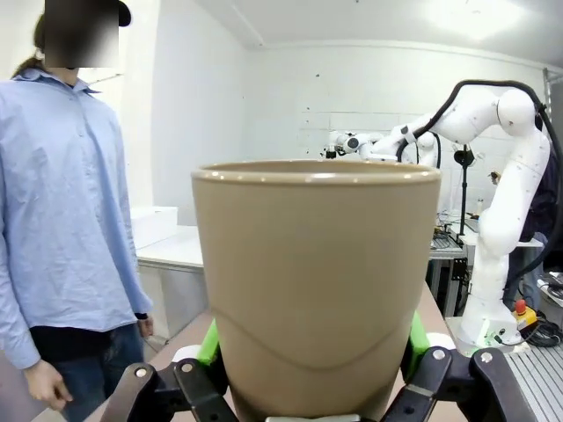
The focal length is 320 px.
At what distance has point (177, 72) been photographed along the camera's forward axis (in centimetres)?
210.0

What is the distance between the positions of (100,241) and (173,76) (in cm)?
188.0

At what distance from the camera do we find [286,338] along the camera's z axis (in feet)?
0.245

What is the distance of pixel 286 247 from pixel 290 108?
3.797 metres

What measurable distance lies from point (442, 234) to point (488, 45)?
2343 millimetres

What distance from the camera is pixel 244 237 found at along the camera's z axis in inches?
2.73

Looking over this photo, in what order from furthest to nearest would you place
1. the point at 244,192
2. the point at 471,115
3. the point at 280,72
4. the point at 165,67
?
the point at 280,72 → the point at 165,67 → the point at 471,115 → the point at 244,192

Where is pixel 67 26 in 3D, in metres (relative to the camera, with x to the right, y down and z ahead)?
(-0.471, -0.416, 0.490)

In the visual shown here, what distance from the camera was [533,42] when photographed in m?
2.203

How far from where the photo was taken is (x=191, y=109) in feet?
7.828

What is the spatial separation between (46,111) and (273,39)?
3421 mm

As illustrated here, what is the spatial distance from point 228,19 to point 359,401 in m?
3.393

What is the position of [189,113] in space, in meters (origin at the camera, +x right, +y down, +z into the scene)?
(-0.740, -0.817, 2.369)

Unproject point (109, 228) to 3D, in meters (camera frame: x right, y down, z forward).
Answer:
(-0.383, 0.024, 0.634)

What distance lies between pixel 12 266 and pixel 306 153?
3435mm

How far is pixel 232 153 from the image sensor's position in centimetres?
342.4

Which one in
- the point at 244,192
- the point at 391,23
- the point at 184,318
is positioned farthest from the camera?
the point at 391,23

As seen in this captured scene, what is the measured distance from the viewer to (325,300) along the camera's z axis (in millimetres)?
69

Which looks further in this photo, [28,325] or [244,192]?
[28,325]

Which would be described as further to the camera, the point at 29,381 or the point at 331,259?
the point at 29,381

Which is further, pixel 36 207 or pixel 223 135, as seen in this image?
pixel 223 135

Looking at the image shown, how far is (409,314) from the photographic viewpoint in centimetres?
8.2

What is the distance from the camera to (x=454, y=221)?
2407 mm
